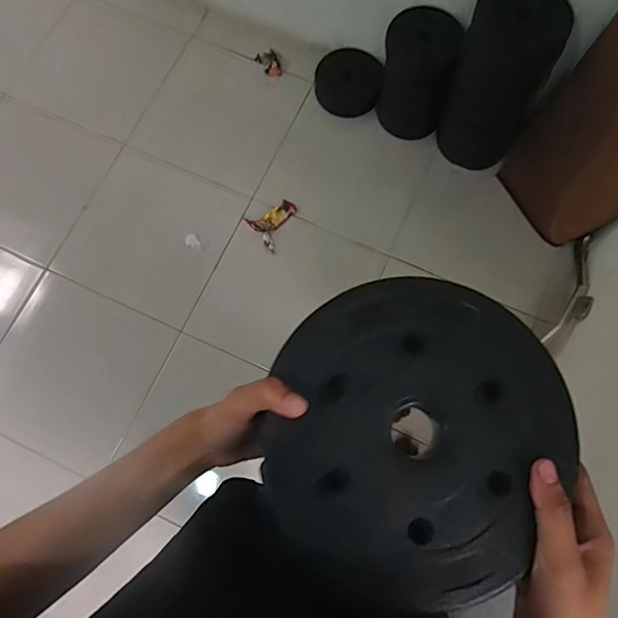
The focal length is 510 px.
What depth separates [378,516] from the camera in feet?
0.917

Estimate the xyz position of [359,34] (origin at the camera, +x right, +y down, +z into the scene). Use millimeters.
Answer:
(137, -739, 1349)

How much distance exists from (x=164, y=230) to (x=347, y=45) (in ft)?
2.361

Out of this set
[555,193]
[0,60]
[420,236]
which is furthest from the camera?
[0,60]

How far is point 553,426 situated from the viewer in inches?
11.22

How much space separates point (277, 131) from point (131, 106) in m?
0.438

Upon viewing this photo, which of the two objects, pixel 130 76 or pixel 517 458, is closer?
pixel 517 458

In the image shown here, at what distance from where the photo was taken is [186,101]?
1.475m

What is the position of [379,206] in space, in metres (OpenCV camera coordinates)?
(0.192, -0.278, 1.373)

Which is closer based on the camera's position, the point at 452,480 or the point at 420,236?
the point at 452,480

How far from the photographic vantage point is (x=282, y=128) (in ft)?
4.777

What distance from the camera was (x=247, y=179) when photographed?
140.9 centimetres

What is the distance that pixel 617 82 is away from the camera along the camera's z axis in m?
0.995

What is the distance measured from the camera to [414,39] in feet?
4.090

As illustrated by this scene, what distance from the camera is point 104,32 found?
153.1cm

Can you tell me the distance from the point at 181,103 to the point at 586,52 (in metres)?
1.048

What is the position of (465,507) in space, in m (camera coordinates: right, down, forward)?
(0.086, 0.108, 0.279)

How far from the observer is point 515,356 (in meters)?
0.293

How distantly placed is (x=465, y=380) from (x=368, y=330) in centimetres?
6.2

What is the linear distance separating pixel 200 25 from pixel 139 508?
5.031 feet

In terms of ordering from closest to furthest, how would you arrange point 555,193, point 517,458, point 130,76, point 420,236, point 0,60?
point 517,458 → point 555,193 → point 420,236 → point 130,76 → point 0,60

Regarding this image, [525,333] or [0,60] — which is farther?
[0,60]

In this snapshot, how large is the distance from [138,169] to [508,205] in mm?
1021
